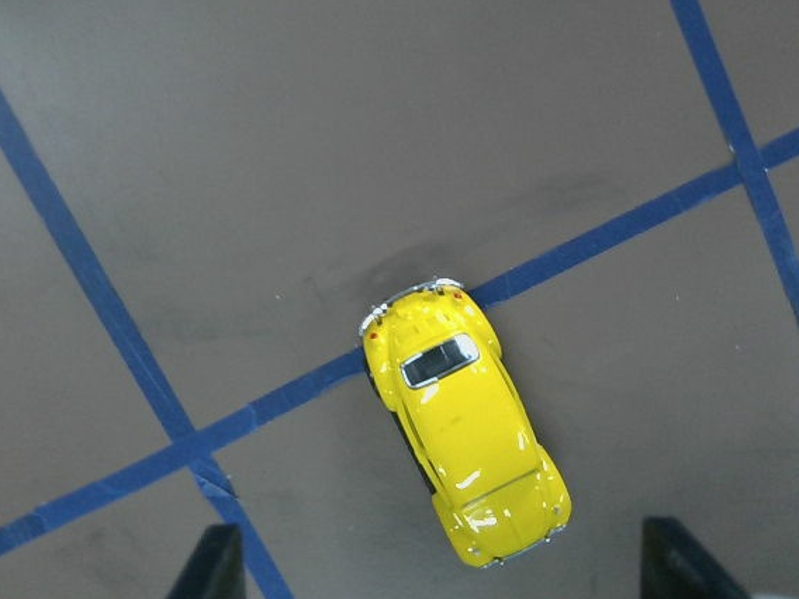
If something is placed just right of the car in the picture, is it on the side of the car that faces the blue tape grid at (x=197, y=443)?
No.
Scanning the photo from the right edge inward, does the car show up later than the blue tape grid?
No.
